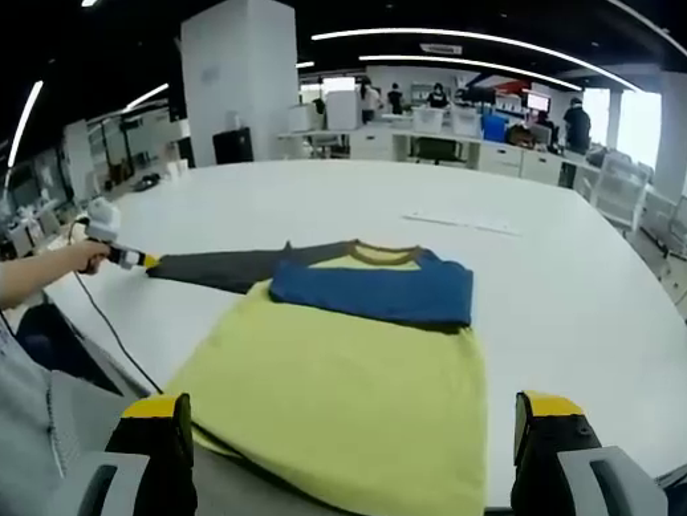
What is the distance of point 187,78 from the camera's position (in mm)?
2447

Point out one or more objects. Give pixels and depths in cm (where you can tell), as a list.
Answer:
- dark grey sleeve (219, 267): 51.4 cm
- cable (122, 346)
- blue sleeve (378, 293): 41.1 cm

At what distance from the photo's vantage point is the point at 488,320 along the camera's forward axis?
1.160 ft

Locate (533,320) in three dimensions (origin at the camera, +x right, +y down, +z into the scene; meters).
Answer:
(0.283, 0.089, 0.341)

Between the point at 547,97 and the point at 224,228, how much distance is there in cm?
550.3

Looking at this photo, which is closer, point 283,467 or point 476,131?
point 283,467

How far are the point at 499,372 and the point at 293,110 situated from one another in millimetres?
2813

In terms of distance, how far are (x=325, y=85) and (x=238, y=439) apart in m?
5.47

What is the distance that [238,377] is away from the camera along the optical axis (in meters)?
0.29

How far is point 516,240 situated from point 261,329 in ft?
1.81

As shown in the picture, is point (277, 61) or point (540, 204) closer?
point (540, 204)

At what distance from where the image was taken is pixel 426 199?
2.507 ft

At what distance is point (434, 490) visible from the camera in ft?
0.57

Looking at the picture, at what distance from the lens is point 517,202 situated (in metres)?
0.76

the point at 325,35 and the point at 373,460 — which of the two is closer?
the point at 373,460

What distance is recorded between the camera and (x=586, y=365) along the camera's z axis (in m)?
0.25

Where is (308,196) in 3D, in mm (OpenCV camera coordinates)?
(-106, -184, 829)

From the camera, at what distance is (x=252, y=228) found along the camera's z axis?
2.158 feet
